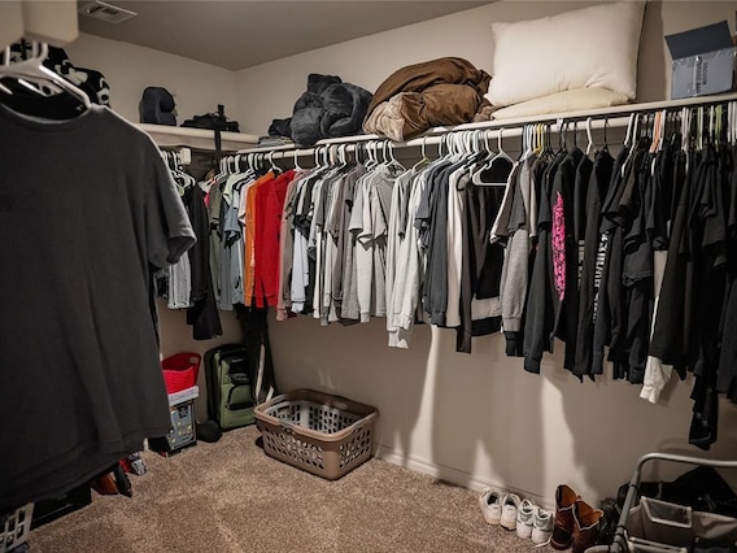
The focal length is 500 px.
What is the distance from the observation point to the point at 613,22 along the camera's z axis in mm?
1838

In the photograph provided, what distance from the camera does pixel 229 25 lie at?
2666 millimetres

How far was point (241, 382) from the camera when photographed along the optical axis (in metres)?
3.31

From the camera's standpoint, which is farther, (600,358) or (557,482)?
(557,482)

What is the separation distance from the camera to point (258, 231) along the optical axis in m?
2.61

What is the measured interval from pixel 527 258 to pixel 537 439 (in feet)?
3.44

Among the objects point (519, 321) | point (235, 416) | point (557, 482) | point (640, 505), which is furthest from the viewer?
point (235, 416)

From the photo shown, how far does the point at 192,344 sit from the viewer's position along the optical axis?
3341 millimetres

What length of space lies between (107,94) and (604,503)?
9.82 feet

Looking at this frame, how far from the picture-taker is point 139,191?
1123mm

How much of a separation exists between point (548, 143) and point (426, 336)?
120 centimetres

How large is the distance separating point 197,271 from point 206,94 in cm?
140

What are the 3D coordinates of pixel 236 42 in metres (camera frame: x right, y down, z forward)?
(-0.76, -1.36, 2.93)

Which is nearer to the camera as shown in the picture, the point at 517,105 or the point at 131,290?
the point at 131,290

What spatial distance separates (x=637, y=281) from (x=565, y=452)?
1.10 m

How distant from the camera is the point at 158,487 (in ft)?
8.55

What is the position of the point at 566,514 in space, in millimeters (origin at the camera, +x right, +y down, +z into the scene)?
(847, 1018, 2125)

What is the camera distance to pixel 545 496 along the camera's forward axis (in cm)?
240

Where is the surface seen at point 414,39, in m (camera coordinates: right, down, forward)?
(0.24, -1.25, 2.63)

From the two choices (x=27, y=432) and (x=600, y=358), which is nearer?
(x=27, y=432)

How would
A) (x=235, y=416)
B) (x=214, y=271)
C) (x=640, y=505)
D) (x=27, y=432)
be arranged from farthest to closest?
(x=235, y=416), (x=214, y=271), (x=640, y=505), (x=27, y=432)

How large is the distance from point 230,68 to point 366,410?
2464 mm

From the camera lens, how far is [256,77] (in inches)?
134
